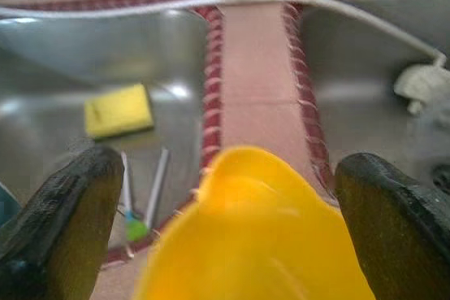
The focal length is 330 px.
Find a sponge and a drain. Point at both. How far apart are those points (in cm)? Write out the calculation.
Sponge: pixel (118, 112), depth ≈ 47.4 cm
Drain: pixel (445, 174), depth ≈ 37.4 cm
Difference across the image ≈ 41.0 cm
Depth difference = 47.4 - 37.4 = 10.0 cm
Total distance = √(difference across the image² + depth difference²) = √(41.0² + 10.0²) = 42.2 cm
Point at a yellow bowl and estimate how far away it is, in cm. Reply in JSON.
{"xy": [218, 295], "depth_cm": 12.3}
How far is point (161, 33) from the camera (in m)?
0.42
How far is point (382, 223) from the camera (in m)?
0.08
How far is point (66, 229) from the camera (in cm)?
6.3
